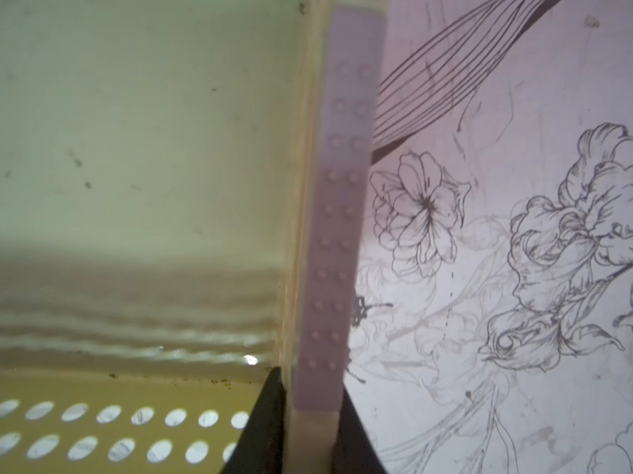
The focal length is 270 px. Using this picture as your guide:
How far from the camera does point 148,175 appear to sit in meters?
0.11

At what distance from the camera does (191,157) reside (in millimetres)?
114

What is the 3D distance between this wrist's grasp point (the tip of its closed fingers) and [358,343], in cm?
6.5

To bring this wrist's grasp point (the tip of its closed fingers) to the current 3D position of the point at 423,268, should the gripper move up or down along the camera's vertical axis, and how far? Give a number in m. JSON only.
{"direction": "up", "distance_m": 0.033}

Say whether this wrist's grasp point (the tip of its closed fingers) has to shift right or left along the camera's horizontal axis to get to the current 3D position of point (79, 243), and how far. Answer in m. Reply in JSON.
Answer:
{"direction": "left", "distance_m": 0.102}

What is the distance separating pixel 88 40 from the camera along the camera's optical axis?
3.97 inches

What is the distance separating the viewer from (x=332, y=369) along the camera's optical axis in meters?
0.06

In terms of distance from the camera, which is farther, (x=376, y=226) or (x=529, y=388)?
(x=529, y=388)

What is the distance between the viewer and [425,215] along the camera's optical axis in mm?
149

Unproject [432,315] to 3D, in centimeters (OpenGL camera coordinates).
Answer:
(6.6, -4.2, -15.7)

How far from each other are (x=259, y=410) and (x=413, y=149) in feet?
0.43

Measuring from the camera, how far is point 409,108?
5.52 inches

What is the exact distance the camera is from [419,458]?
169 millimetres

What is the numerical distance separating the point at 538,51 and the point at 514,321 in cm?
13.9

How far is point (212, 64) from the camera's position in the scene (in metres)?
0.11

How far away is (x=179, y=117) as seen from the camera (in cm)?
11.1

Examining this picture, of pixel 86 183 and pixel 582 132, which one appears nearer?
pixel 86 183

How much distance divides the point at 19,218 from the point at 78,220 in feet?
0.08

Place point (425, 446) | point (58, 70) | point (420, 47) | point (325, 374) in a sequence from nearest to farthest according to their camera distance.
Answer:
1. point (325, 374)
2. point (58, 70)
3. point (420, 47)
4. point (425, 446)

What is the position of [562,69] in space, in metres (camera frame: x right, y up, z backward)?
(0.130, 0.083, -0.147)

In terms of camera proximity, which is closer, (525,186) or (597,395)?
(525,186)

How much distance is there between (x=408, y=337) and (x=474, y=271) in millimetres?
52

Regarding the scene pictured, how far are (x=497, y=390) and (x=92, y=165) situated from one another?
244mm

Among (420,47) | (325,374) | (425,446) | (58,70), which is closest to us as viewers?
(325,374)

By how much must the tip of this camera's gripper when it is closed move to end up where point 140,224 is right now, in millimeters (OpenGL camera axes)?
(-75, 55, -20)

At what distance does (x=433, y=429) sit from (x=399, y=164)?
0.15 meters

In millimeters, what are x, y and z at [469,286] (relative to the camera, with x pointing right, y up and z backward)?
(87, -26, -158)
